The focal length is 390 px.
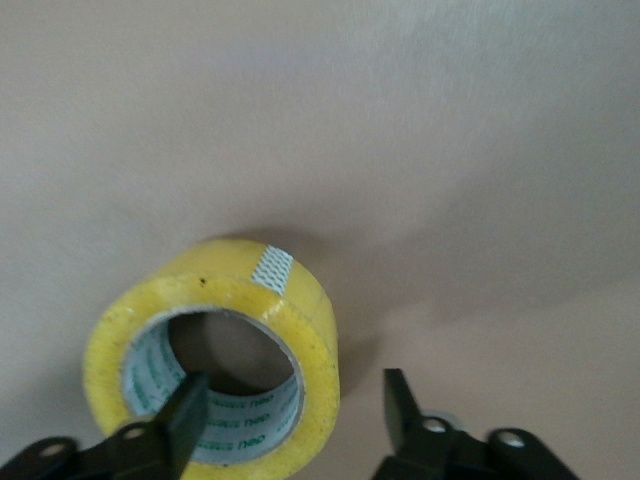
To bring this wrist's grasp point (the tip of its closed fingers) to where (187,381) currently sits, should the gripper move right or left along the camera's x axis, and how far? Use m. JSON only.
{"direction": "left", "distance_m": 0.039}

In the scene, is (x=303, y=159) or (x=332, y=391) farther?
(x=303, y=159)

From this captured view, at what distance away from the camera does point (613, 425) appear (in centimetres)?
21.3

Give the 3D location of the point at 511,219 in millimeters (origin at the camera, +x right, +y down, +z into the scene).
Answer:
(91, -11, 186)

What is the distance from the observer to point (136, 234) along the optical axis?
0.627ft

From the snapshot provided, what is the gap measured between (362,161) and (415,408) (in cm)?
10.8

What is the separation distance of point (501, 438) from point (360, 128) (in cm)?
13.2

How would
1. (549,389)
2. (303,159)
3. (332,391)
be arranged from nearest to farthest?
(332,391)
(303,159)
(549,389)

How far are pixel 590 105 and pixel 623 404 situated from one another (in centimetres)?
16.1

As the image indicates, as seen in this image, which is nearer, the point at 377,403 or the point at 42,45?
the point at 42,45

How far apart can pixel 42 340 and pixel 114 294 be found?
5.2 cm

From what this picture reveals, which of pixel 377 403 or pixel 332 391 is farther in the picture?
pixel 377 403

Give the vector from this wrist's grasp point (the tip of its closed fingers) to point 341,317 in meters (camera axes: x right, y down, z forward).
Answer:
(0.021, -0.021, 0.036)

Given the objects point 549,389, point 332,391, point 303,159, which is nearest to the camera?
point 332,391

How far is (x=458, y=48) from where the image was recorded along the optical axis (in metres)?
0.167

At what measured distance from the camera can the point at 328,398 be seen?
15.3 centimetres

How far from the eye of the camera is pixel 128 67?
172mm

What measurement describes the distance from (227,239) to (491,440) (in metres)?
0.136

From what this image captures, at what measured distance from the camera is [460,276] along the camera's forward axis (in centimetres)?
19.4

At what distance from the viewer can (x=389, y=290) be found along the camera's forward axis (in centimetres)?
19.6

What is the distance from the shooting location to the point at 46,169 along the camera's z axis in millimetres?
184

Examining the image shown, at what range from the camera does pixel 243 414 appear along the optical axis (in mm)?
193

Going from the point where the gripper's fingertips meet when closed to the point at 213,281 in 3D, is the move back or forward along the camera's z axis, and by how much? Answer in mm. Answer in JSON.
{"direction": "back", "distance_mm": 24}

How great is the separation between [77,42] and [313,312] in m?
0.157

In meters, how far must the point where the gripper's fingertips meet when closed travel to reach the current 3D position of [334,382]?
0.020

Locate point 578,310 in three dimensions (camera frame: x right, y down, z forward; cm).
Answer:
(13.1, 3.5, 19.7)

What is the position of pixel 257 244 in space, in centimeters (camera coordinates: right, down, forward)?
(-3.1, 0.1, 18.5)
